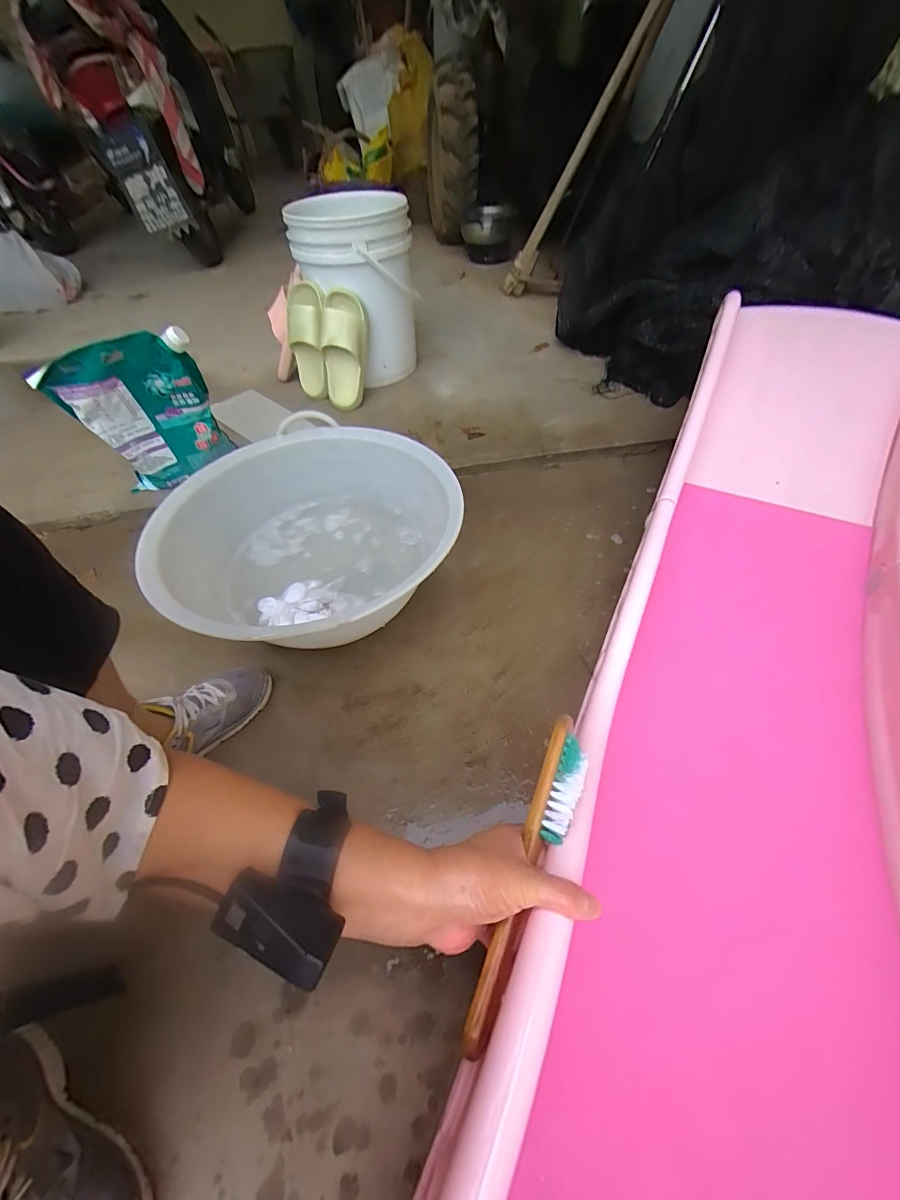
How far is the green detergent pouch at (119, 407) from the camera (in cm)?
88.6
